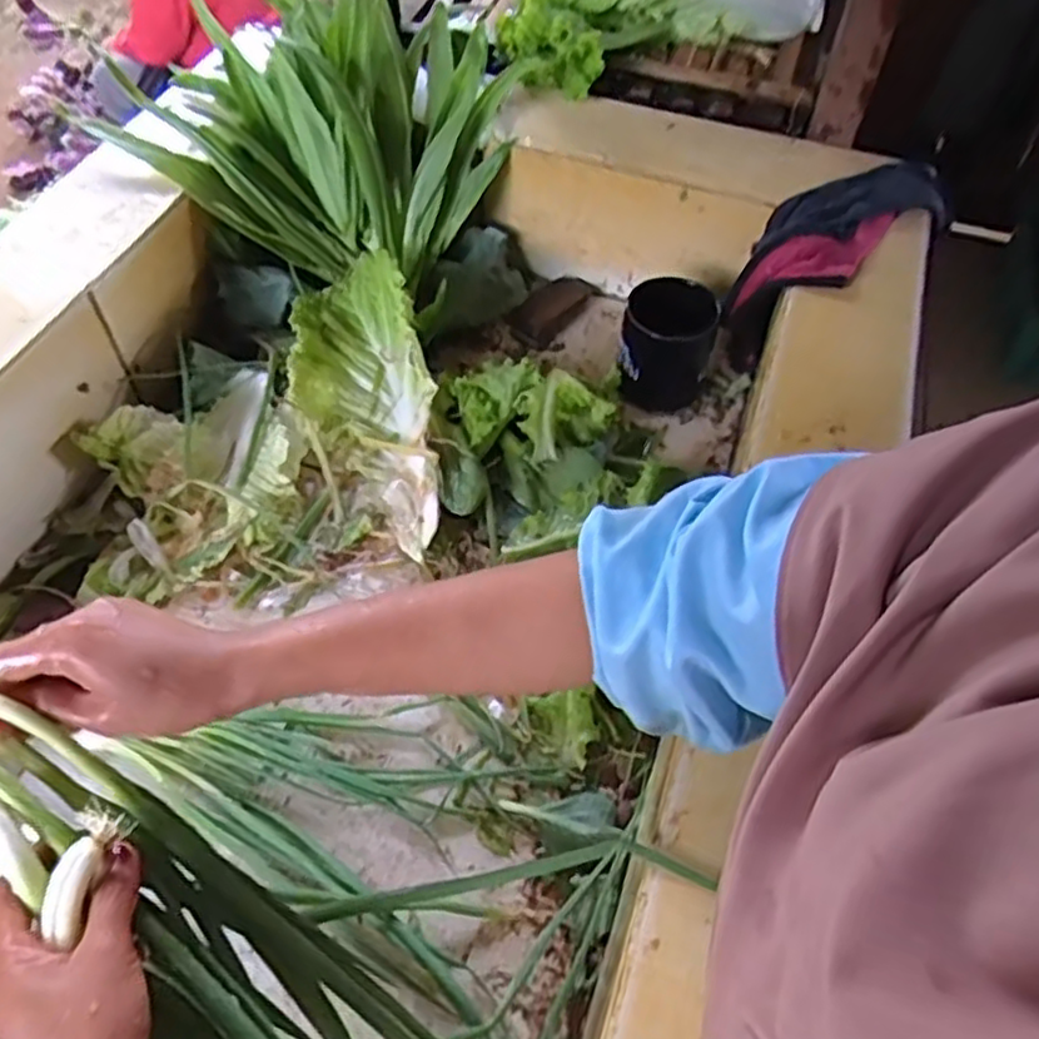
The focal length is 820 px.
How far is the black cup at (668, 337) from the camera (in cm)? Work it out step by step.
Edge pixels: (668, 276), (668, 413)
Actual span ≈ 12.6 cm
Span in the image = 413 - 276 = 137 px
Distance = focal length × actual span / span in the image = 820 × 12.6 / 137 = 75.4 cm
